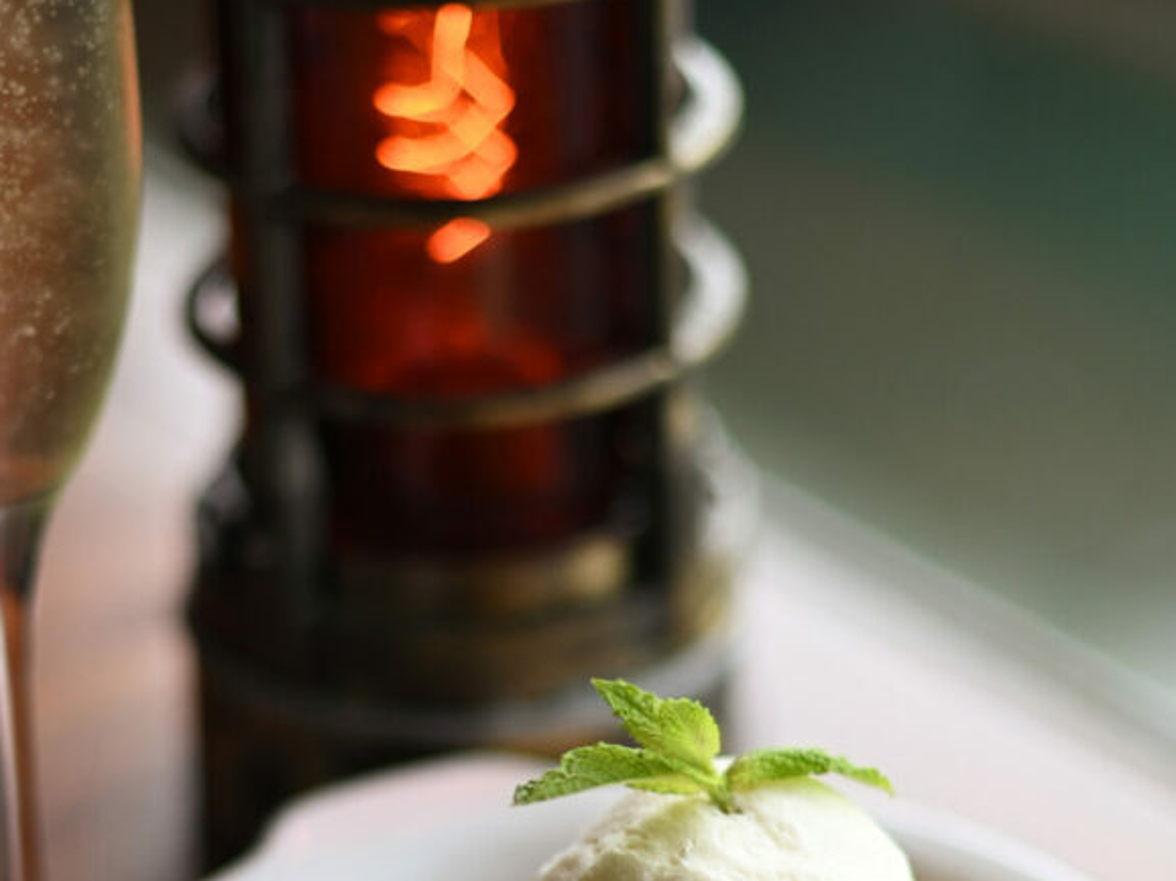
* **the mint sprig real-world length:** 2 in
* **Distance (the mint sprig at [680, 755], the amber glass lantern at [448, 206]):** 4 in
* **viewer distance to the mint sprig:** 24 in
